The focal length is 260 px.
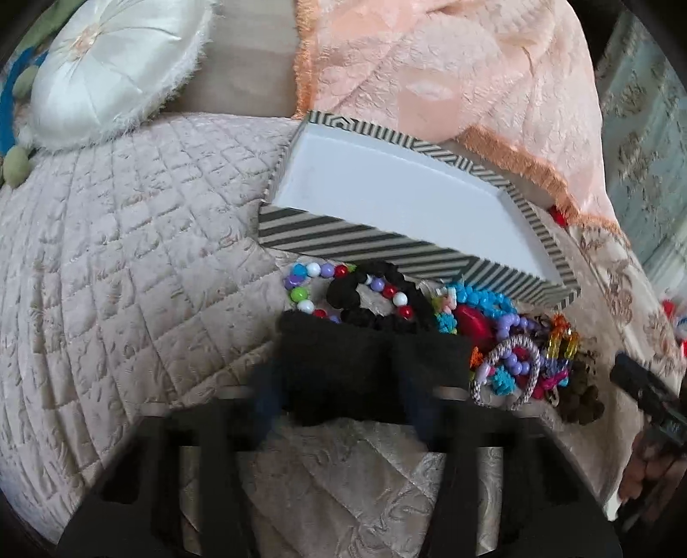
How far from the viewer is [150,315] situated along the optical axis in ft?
0.40

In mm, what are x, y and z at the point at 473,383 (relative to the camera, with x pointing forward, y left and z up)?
(130, -77, -59)

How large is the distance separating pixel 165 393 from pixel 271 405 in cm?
6.2

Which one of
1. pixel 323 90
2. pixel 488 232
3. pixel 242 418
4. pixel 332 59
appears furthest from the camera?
pixel 323 90

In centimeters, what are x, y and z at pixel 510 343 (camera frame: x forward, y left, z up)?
(13.4, -10.3, -3.8)

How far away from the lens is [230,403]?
72mm

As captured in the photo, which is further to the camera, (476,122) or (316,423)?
(476,122)

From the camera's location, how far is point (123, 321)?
0.11 m

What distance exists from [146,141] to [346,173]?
266 mm

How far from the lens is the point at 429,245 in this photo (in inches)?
6.37

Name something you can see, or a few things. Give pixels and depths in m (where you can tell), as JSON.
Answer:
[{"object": "multicoloured bead bracelet", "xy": [309, 283]}, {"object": "striped tray", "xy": [343, 240], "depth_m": 0.163}, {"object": "black scrunchie", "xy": [343, 368], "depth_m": 0.111}, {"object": "quilted bedspread", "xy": [128, 257], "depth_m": 0.141}]

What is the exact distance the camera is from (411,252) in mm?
167

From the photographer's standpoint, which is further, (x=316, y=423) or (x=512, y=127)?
(x=512, y=127)

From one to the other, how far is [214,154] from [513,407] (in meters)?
0.36

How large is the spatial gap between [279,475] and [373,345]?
2.92 inches

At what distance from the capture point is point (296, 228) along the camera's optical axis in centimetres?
15.9

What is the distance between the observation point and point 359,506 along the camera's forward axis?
88 millimetres

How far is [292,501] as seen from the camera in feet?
0.28
